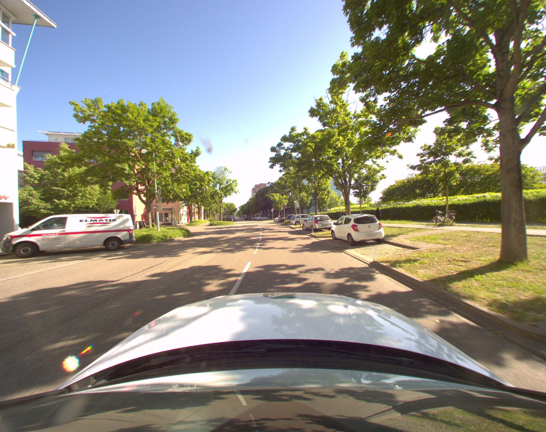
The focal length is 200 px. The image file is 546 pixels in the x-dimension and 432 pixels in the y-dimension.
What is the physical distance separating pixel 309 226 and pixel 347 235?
338 inches

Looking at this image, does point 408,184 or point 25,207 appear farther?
point 408,184

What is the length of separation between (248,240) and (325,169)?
7456mm

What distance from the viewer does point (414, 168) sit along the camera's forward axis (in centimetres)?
1380

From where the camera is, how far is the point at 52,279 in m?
5.82

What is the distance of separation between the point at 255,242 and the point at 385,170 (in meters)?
11.3

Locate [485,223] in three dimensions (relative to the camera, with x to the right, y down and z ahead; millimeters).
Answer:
(12870, 519, 12623)

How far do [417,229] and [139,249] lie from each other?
1630 cm

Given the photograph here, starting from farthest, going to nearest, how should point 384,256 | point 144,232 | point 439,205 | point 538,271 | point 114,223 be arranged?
point 439,205 → point 144,232 → point 114,223 → point 384,256 → point 538,271

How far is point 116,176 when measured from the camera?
52.6ft

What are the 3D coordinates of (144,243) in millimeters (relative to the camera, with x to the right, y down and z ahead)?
(-8769, 1861, 13568)

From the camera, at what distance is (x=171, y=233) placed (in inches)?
618

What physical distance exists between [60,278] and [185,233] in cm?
1202

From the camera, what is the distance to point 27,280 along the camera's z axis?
578 cm

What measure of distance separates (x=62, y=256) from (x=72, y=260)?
1.86m

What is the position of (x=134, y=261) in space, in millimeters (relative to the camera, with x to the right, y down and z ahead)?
(-5580, 1780, 7998)

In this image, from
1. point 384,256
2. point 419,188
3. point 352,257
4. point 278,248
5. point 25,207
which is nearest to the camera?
point 384,256

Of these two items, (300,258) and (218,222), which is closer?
(300,258)

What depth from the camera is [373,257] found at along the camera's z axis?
6.90 meters

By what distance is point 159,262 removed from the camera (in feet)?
25.2

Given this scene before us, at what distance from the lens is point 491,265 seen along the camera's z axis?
16.0 feet

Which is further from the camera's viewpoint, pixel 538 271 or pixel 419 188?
pixel 419 188

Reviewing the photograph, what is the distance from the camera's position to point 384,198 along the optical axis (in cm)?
4467
